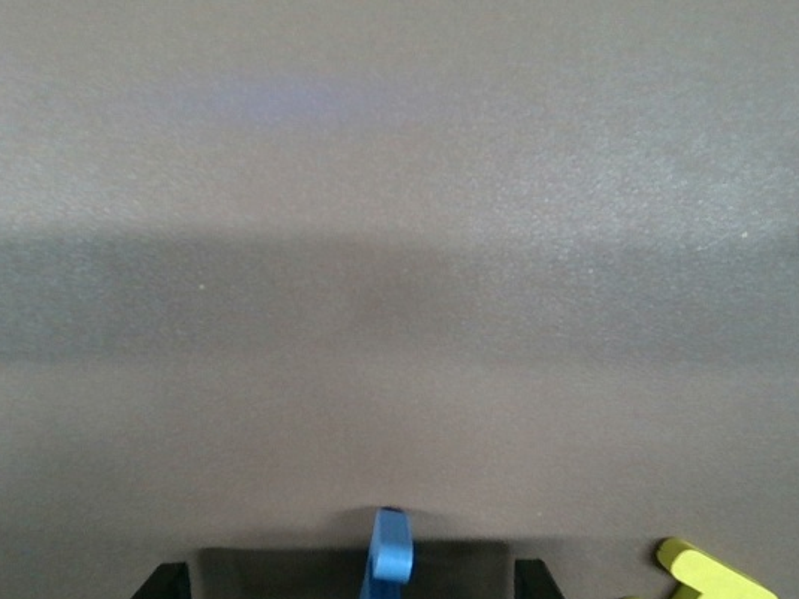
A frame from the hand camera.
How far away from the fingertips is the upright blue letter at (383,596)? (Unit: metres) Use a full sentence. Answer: The distance from the fingertips to the upright blue letter at (383,596) is 0.030 metres.
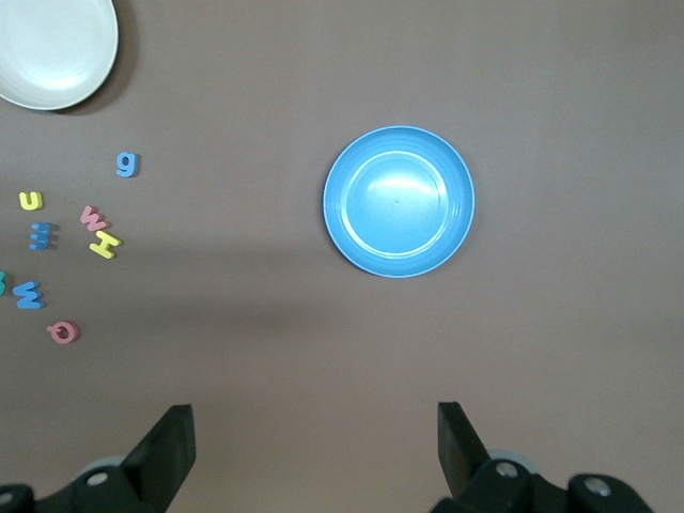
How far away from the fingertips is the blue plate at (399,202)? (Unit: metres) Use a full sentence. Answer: The distance from the fingertips to the blue plate at (399,202) is 0.427 metres.
